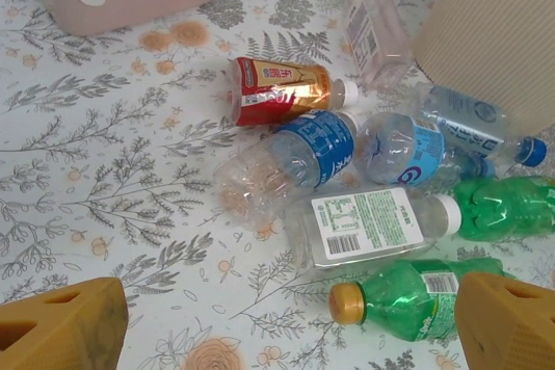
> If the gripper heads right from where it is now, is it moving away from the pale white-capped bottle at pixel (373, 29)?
No
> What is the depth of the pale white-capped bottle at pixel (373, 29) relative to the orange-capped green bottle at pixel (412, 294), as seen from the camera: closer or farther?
Farther
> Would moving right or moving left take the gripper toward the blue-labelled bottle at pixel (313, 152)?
Right
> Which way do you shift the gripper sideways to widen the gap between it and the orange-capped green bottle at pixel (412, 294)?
Left
